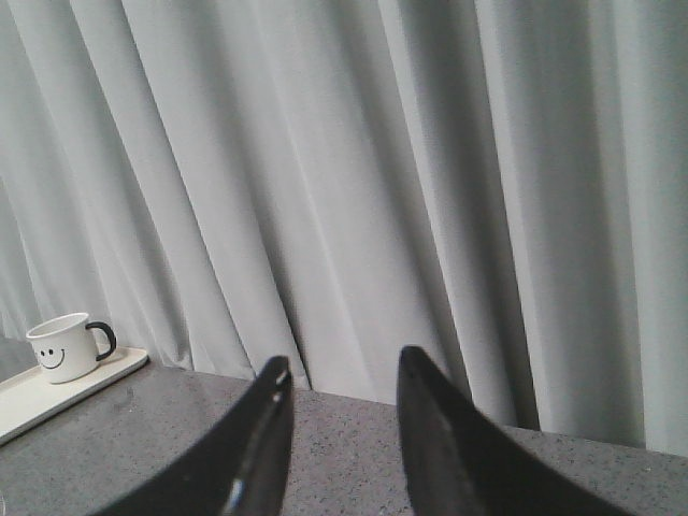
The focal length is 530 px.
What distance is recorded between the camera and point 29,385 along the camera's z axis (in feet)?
3.00

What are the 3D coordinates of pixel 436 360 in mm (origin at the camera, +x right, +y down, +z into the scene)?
(97, 115, 531)

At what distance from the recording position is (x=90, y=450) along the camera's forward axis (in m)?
0.64

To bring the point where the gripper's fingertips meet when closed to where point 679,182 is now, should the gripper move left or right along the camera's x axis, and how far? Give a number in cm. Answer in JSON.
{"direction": "right", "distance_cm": 22.9}

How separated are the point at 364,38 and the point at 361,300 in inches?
9.90

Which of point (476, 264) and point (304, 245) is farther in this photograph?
point (304, 245)

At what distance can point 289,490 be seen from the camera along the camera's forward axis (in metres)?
0.48

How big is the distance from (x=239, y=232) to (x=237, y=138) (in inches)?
4.27

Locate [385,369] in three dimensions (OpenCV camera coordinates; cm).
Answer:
(4.8, 13.2, 56.3)

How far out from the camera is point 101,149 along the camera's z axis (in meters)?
0.74

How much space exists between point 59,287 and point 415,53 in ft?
3.00

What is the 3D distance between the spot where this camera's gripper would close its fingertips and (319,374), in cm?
54.5

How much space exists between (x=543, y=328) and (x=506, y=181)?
0.13m

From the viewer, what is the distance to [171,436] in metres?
0.63

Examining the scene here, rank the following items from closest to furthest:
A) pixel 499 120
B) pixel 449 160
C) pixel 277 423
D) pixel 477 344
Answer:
pixel 277 423 < pixel 499 120 < pixel 449 160 < pixel 477 344

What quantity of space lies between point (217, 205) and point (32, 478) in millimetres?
376

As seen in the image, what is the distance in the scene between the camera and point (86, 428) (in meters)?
0.71

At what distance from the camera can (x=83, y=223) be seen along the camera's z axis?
0.91 metres

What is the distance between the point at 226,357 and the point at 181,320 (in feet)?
0.41

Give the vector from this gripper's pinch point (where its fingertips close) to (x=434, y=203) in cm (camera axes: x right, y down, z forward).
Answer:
(7.9, -6.8, 34.6)

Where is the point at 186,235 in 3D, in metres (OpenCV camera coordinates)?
(-0.197, -0.012, 0.680)

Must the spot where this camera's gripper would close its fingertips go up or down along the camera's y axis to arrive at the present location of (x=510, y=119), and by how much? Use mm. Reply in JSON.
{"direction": "up", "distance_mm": 130}

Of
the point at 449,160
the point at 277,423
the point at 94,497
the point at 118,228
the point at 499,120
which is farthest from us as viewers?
the point at 118,228

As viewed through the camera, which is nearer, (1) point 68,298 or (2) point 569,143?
(2) point 569,143

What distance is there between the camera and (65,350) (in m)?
0.91

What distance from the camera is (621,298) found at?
1.427ft
